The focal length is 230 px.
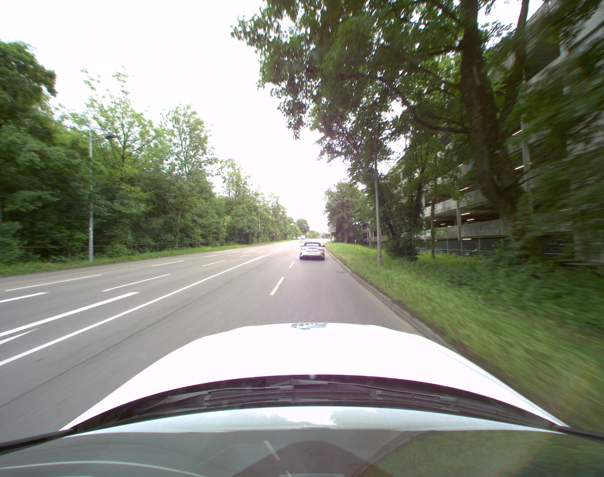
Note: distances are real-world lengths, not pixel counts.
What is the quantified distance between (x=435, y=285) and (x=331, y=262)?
970 centimetres

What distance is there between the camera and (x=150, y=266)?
1273cm

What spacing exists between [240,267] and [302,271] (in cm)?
359

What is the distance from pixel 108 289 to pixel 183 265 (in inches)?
233

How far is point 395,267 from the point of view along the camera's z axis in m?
9.05

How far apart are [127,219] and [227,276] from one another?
12135mm

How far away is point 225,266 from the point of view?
12.2 meters

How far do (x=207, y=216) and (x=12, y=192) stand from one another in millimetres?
19343

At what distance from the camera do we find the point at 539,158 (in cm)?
510

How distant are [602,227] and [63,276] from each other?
16348 mm

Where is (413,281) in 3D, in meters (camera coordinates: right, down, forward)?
(2.85, 1.18, 6.04)

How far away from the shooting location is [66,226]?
13492 millimetres

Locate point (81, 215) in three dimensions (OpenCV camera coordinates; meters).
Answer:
(-13.65, -1.32, 13.71)

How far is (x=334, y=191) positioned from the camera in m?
46.4

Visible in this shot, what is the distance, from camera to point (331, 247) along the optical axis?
94.0 feet

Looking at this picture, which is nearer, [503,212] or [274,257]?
[503,212]

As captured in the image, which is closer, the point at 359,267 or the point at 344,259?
the point at 359,267

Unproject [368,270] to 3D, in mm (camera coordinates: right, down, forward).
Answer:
(2464, 1291, 8951)

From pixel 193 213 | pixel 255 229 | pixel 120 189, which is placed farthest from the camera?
pixel 255 229

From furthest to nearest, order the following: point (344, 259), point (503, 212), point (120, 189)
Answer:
point (120, 189) > point (344, 259) > point (503, 212)

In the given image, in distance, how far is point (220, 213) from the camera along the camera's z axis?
3735cm

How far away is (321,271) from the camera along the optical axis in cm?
1091

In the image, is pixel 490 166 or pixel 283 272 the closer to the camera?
pixel 490 166
